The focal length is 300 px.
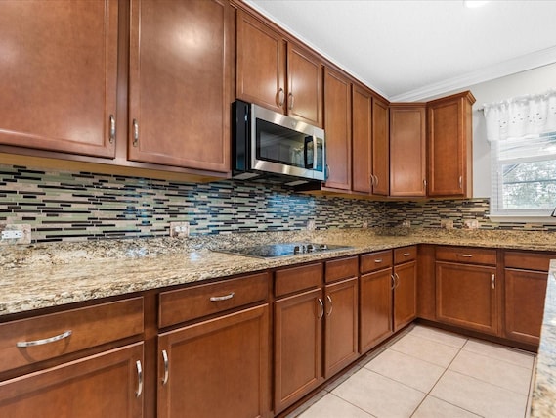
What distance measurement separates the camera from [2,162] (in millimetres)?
1178

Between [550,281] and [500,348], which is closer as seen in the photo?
[550,281]

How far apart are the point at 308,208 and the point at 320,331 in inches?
47.5

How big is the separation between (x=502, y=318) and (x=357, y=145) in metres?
1.89

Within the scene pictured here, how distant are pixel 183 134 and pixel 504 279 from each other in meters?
2.74

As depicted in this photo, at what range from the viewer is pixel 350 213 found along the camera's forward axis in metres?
3.26

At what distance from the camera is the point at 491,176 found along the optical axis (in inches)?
121

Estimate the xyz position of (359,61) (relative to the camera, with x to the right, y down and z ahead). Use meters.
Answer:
(0.75, -1.37, 2.80)

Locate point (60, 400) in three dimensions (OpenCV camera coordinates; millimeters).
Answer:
(-644, 566, 855)

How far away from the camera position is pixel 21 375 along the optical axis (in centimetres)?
79

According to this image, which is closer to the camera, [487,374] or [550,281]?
[550,281]

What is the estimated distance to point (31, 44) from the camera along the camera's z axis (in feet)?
3.41

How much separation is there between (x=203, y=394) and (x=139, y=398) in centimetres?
28

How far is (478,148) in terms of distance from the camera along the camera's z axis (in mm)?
3154

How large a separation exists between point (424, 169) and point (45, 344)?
3.33 metres

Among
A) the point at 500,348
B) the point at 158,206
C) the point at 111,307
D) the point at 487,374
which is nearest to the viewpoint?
the point at 111,307

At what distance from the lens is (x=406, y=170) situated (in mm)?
3213

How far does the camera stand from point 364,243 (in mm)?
2669

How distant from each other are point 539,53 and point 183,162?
10.8 ft

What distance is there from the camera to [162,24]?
141cm

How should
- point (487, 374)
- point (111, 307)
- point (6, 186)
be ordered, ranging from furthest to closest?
point (487, 374)
point (6, 186)
point (111, 307)

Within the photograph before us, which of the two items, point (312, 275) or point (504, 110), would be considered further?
point (504, 110)

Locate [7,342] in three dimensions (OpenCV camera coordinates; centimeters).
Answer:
(-72, 35, 77)
